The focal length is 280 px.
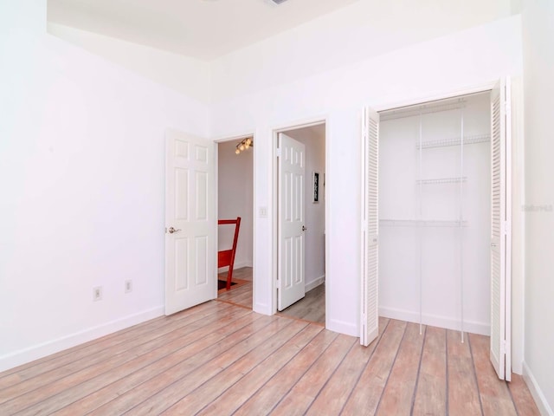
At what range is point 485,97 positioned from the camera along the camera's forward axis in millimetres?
2588

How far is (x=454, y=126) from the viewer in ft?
8.91

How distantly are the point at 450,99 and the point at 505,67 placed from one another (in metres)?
0.38

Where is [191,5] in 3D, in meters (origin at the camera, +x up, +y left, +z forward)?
(1.83, 0.77, 2.49)

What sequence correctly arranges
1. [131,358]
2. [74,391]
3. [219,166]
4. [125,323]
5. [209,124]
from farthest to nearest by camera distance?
[219,166], [209,124], [125,323], [131,358], [74,391]

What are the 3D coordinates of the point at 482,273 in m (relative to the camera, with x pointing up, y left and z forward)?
(-0.62, -1.94, 2.60)

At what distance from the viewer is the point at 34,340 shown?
215 cm

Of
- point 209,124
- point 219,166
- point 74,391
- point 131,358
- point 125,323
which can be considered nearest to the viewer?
point 74,391

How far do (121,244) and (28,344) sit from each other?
3.25 feet

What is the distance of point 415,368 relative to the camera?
2.05m

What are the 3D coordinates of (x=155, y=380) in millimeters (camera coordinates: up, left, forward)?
(-1190, 838, 1900)

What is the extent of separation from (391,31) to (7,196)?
338 centimetres

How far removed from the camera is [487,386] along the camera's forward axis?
1837 mm

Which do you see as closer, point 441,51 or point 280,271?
point 441,51

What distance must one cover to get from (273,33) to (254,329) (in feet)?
10.4

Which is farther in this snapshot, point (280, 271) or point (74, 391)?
point (280, 271)

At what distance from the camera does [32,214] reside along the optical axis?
7.04ft

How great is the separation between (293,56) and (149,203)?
2.22m

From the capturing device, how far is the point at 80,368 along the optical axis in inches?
80.4

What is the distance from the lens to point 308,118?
113 inches

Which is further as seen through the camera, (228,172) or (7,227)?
(228,172)

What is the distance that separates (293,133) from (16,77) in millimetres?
2898

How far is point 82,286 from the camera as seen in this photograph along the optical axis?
2438 millimetres
